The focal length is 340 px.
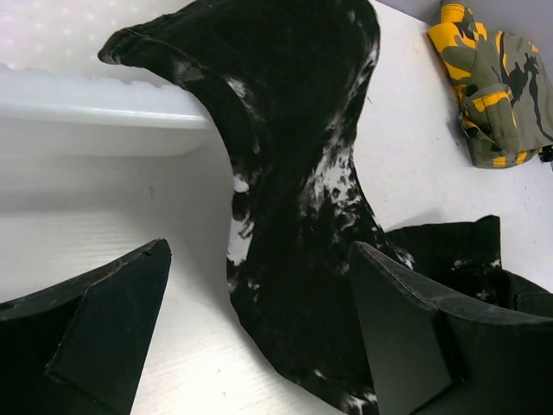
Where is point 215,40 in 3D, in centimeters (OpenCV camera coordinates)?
(-2.7, -8.5, 16.9)

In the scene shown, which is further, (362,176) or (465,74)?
(465,74)

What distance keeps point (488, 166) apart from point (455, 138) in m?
0.093

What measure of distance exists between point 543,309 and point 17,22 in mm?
576

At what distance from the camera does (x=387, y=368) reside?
10.0 centimetres

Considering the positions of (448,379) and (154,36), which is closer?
(448,379)

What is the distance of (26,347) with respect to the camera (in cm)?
6.4

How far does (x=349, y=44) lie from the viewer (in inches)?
7.93

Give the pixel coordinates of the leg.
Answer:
[302,173]

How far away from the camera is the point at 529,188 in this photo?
0.671m

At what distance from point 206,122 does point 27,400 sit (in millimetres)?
114

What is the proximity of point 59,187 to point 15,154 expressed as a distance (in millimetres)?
34

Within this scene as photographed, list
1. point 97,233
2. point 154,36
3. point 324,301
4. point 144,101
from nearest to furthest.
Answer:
point 144,101
point 154,36
point 97,233
point 324,301

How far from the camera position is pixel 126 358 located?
10.8 centimetres

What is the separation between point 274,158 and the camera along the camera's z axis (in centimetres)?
18.0

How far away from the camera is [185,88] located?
0.482ft

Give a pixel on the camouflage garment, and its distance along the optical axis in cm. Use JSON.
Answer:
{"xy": [492, 86], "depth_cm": 52.2}

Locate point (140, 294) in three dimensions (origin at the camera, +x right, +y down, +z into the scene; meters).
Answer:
(-0.045, 0.029, 0.118)

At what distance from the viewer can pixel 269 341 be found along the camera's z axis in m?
0.291
